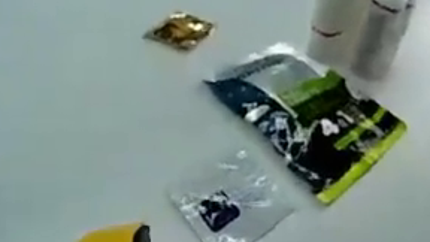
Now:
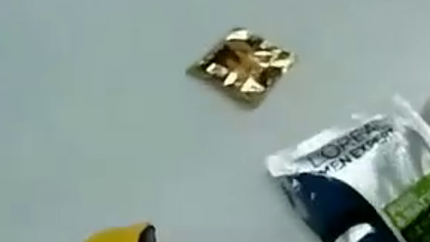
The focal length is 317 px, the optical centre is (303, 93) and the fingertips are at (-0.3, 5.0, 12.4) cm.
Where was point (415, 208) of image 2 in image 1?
[302, 97]
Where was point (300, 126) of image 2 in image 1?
[221, 58]
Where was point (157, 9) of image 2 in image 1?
[117, 4]
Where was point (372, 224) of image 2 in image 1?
[271, 105]
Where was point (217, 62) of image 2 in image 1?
[163, 30]
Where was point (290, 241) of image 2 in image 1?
[217, 123]
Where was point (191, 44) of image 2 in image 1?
[143, 21]
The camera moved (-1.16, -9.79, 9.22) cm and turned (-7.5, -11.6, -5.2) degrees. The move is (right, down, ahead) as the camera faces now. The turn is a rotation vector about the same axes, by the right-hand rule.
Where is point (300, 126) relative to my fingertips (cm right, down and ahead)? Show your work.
Match in image 1: (221, 58)
Lens distortion: small
Without the rotation = (221, 58) rotated by (7.5, 11.6, 5.2) degrees = (291, 12)
Parallax in y = 12 − 126 = -114 px
Pixels from centre = 12 − 93 = -81 px
Depth = (focal length × move down − pixels from centre × move ahead) / parallax = (317 × (-9.79) − (-81) × 9.22) / (-114) = (-3103.43 − (-746.82)) / (-114) = -2356.61 / (-114) = 20.7 cm
Right of the camera = (x − centre x) × depth / focal length = (300 − 303) × 20.7 / 317 = -0.2 cm
Down from the camera = (y − centre y) × depth / focal length = (126 − 93) × 20.7 / 317 = 2.2 cm
Offset = (right, down, depth) − fingertips = (-0.2, 2.2, 20.7) − (-0.3, 5.0, 12.4) = (0.1, -2.8, 8.3) cm
Between the fingers? no
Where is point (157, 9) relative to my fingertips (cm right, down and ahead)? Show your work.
Match in image 1: (117, 4)
Lens distortion: too large to triangulate
Depth ≈ 27.0 cm
Right of the camera ≈ -13.8 cm
Down from the camera ≈ -7.9 cm
Offset = (right, down, depth) − fingertips = (-13.8, -7.9, 27.0) − (-0.3, 5.0, 12.4) = (-13.5, -12.9, 14.6) cm
Between the fingers? no
